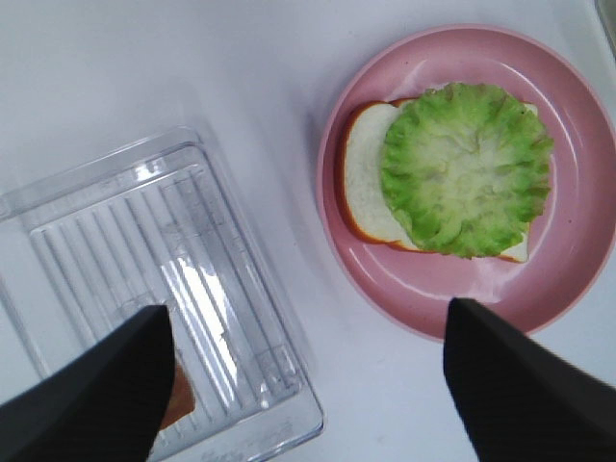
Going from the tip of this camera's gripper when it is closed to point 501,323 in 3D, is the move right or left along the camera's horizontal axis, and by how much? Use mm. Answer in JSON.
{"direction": "right", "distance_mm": 42}

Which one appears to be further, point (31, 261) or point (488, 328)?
point (31, 261)

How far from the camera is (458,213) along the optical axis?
12.31 inches

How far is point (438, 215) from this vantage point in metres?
0.31

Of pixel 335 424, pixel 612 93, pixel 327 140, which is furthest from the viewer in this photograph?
pixel 612 93

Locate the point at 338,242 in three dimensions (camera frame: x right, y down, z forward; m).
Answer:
(0.022, 0.022, 0.321)

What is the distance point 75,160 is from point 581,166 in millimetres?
343

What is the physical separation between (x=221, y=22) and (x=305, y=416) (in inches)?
10.75

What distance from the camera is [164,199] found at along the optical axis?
0.32 meters

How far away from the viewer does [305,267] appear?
329mm

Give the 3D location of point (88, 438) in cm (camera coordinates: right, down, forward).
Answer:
(-3.5, 3.6, 7.7)

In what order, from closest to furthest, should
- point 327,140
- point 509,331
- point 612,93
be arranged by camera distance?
point 509,331 < point 327,140 < point 612,93

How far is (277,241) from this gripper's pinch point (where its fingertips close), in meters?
0.21

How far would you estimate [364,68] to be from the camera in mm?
299

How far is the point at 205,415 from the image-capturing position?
1.055 feet

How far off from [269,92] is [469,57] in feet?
0.45

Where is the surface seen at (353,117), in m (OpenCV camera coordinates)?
(0.031, -0.060, 0.311)

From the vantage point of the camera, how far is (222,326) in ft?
1.06

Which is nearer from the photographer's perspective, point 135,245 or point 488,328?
point 488,328

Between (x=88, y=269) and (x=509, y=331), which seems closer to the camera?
(x=509, y=331)

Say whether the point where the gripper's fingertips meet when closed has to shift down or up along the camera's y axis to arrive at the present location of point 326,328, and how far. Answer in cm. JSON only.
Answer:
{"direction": "down", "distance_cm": 5.1}

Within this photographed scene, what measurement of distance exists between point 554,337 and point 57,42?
1.304ft

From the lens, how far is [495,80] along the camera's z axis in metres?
0.33

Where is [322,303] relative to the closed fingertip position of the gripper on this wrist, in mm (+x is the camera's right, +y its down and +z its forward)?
(12, 34, 210)

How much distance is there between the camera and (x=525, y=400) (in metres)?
0.08

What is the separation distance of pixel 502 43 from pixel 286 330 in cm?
24.1

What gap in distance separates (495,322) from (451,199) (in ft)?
0.72
